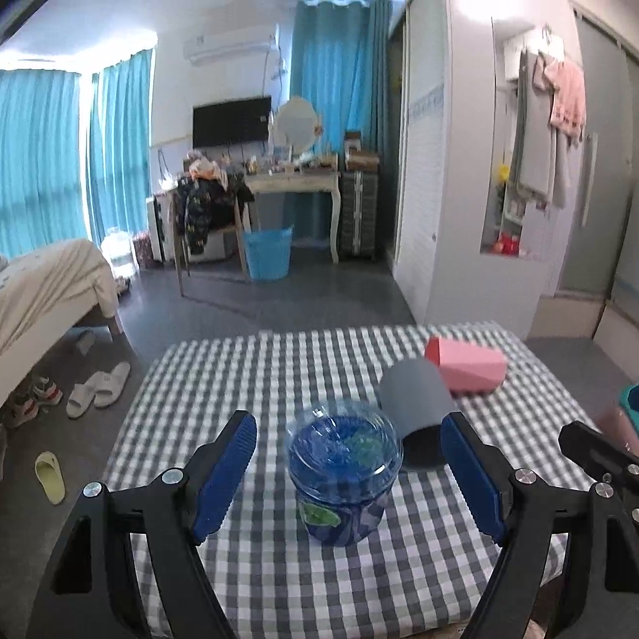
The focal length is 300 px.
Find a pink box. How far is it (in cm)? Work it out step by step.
Position in the image: (469, 367)
Endpoints: (459, 392), (468, 342)
Size in pixels = sqrt((468 - 459)**2 + (392 - 342)**2) = 51 px
True size ~ 6.0 cm
Depth = focal length * true size / size in pixels = 300 * 6.0 / 51 = 35.3 cm
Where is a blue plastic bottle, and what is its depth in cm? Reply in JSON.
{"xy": [343, 447], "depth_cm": 16.2}
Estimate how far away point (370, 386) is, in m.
0.37
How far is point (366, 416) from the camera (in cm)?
18.0
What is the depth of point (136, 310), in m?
1.62
